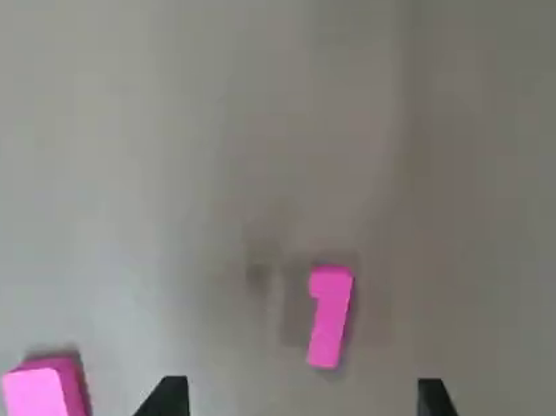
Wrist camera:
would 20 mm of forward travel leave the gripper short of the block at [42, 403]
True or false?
true
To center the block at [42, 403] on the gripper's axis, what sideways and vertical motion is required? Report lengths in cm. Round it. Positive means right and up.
-10, -2
